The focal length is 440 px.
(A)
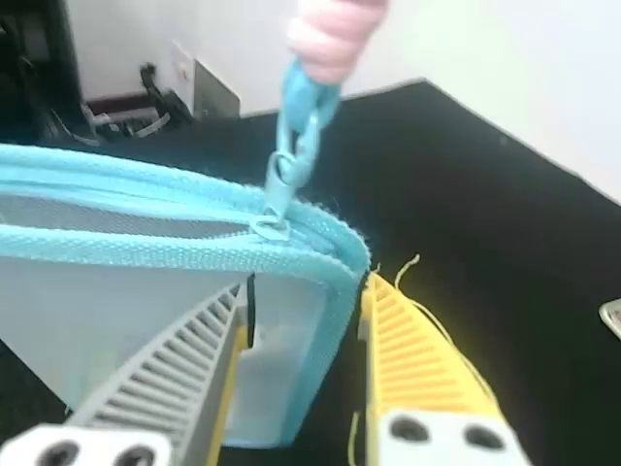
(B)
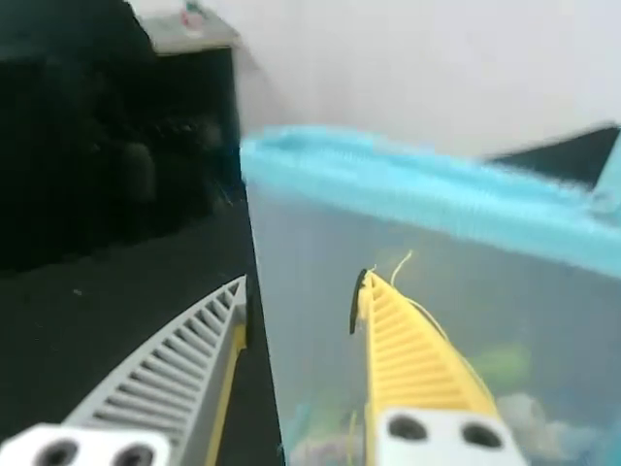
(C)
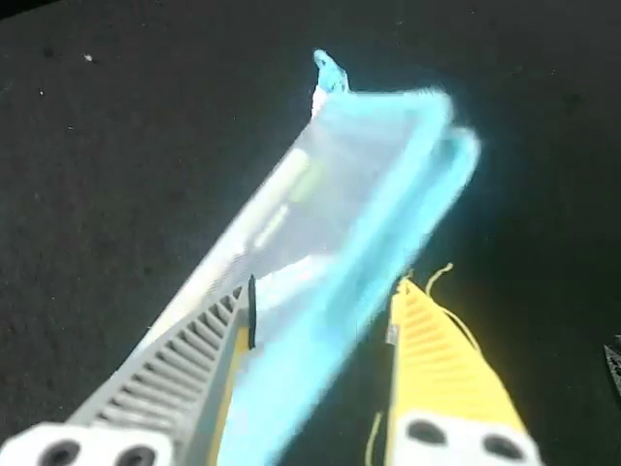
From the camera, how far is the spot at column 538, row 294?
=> About 0.271 m.
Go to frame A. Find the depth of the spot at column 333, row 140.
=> About 0.636 m.
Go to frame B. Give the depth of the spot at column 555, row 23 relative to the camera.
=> About 0.574 m.
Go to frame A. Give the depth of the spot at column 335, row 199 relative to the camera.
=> About 0.521 m.
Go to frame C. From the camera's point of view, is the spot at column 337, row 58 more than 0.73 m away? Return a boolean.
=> False
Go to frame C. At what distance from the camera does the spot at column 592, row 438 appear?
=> About 0.249 m.
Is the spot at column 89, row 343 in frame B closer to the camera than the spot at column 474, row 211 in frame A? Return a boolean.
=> True
